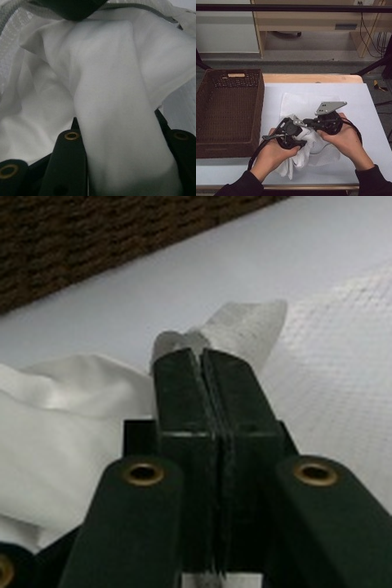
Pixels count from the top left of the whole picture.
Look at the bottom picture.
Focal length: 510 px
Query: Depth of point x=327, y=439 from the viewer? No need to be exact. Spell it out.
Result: Two hundred sixty-nine millimetres.
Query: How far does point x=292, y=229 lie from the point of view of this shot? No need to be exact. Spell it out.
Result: Three hundred fifty-eight millimetres.
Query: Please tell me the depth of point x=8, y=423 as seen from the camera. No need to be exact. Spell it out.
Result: Ninety-eight millimetres.
